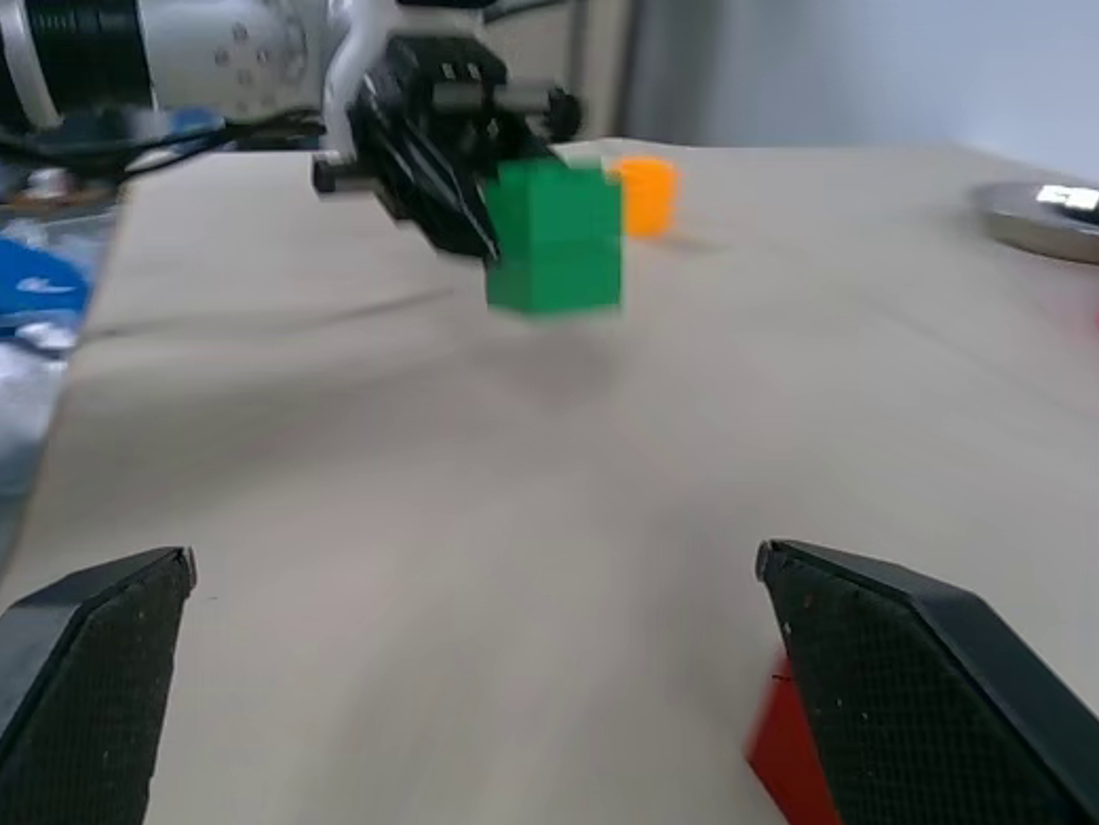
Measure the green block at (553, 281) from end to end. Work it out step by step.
True size: about 4.8 cm
Opposite edges: (488, 291), (622, 272)
Apparent size = sqrt((622 - 488)^2 + (291 - 272)^2) = 135 px
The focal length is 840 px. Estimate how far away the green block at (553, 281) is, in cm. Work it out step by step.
Depth = focal length * true size / apparent size = 840 * 4.8 / 135 = 29.9 cm
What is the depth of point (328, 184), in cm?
33.6
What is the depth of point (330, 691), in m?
0.208
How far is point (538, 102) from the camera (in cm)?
31.7
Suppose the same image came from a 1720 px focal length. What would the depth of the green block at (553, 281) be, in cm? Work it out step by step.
Depth = focal length * true size / apparent size = 1720 * 4.8 / 135 = 61.2 cm
